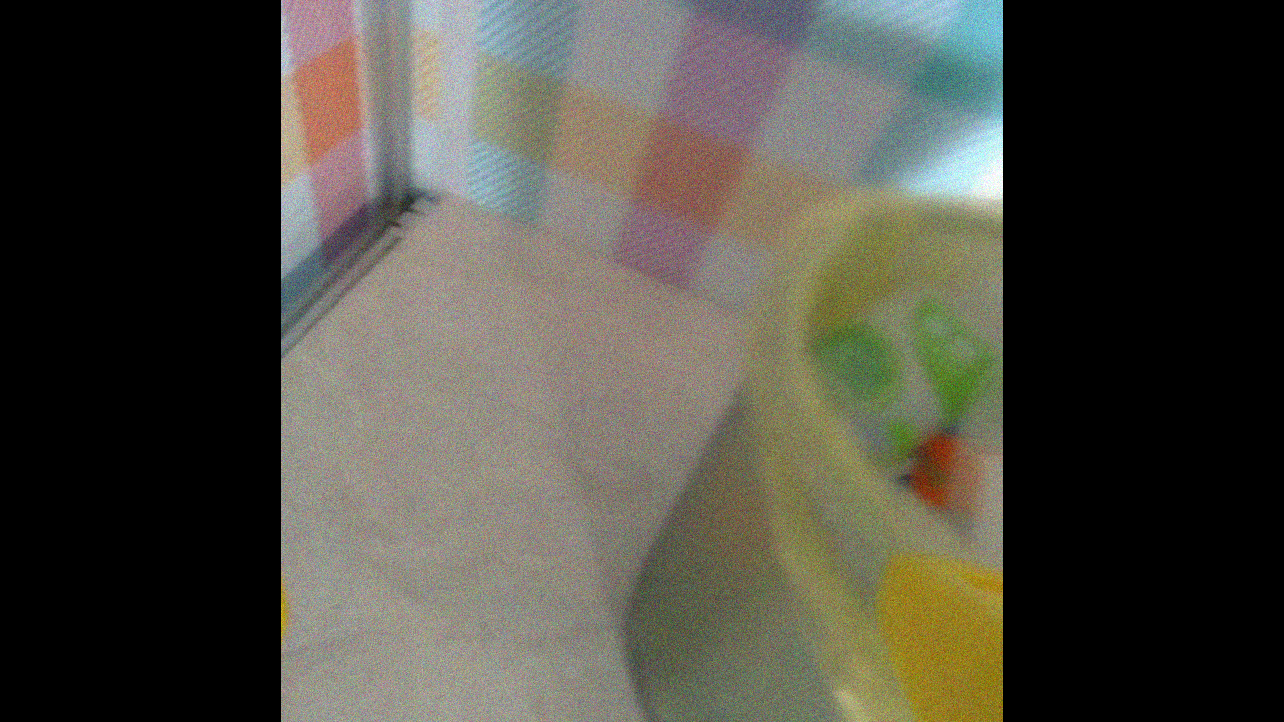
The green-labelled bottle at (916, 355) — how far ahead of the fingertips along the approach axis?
Roughly 14.6 cm.
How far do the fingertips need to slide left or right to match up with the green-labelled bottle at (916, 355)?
About 13.7 cm to the right.
